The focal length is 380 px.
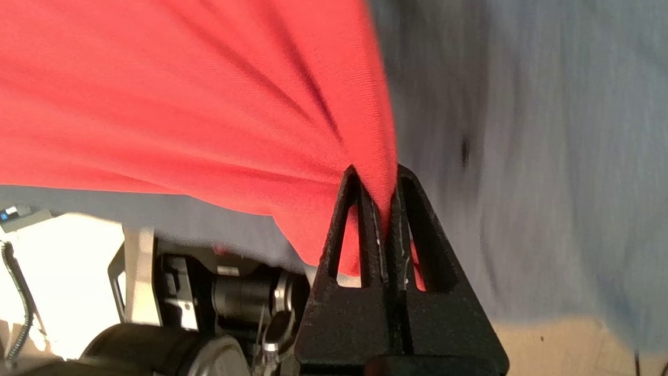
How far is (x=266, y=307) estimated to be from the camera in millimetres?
725

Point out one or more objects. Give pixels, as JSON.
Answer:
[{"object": "cloth", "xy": [174, 80]}]

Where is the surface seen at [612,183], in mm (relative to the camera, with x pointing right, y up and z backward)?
(108, 2, -144)

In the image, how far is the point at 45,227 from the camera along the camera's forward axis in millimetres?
1136

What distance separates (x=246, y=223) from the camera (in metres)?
0.233

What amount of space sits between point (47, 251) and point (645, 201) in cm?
145.9

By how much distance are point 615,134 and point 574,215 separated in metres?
0.034

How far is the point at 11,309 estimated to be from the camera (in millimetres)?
1366

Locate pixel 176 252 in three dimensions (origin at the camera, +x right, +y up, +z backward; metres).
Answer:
(-0.293, -0.119, -0.709)

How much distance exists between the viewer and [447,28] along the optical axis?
130 mm

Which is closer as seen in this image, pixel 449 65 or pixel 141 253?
pixel 449 65

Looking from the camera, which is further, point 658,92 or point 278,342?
point 278,342

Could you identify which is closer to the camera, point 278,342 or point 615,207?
point 615,207

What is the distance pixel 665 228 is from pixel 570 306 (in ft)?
0.164

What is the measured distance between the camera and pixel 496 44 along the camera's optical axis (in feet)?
0.400

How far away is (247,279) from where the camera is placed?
27.62 inches

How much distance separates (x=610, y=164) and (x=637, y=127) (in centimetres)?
1.5

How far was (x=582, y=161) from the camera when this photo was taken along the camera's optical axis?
14.3cm
